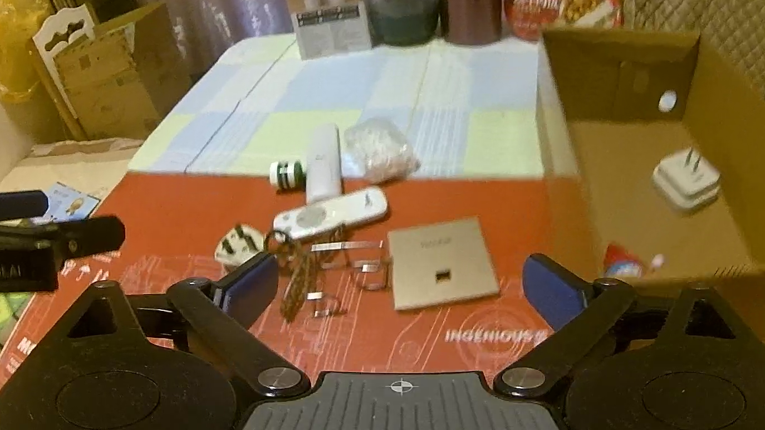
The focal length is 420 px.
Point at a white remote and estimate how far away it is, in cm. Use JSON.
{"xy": [363, 206], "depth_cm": 40.9}
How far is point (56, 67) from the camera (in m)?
1.058
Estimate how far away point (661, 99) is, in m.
0.450
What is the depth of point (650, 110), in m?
0.455
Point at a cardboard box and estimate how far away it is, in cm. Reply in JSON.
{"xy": [124, 78], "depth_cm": 108.0}
